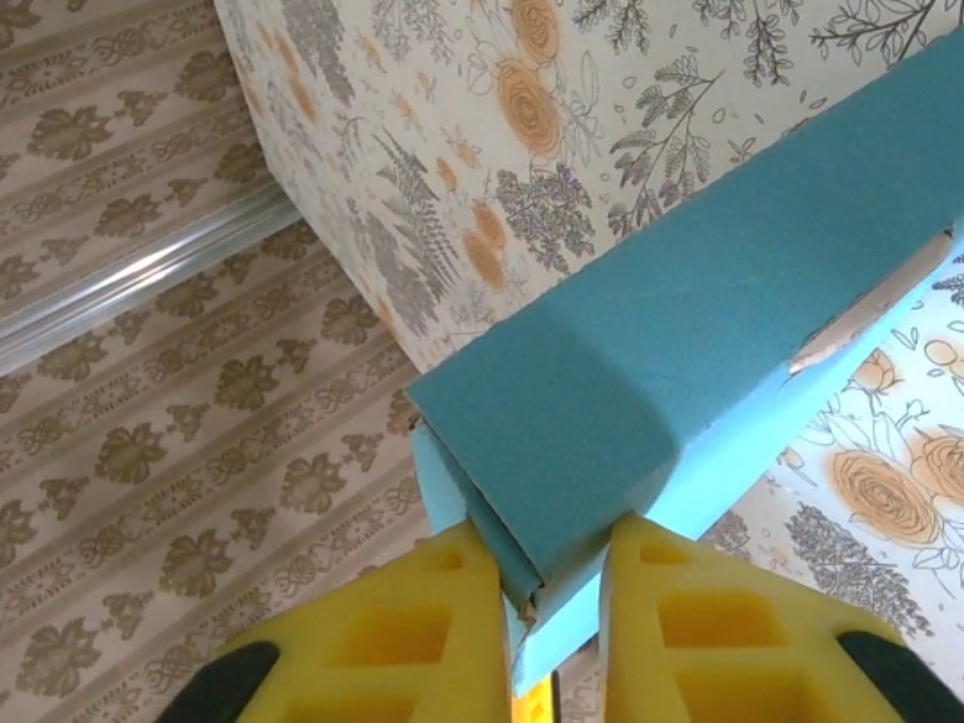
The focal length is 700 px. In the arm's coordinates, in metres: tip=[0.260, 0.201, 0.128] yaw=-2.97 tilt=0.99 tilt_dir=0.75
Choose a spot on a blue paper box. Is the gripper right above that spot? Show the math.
Blue paper box: pixel (641, 392)
Spot straight below the gripper: (677, 459)
Offset right in the image: about -0.006 m
Offset up in the image: about 0.017 m
Image right, in the arm's axes = (cos(yaw), sin(yaw)) = (cos(-2.97), sin(-2.97)) = (-0.985, -0.171)
Image up, in the arm's axes = (-sin(yaw), cos(yaw)) = (0.171, -0.985)
Move = offset right * image right + offset up * image up = -0.006 * (-0.985, -0.171) + 0.017 * (0.171, -0.985) = (0.009, -0.016) m
Goal = tip + move = (0.260, 0.201) + (0.009, -0.016) = (0.269, 0.185) m
Distance to move = sqrt(0.009^2 + (-0.016)^2) = 0.018 m
Lined up (within 0.02 m)? 0.018 < 0.02, so yes
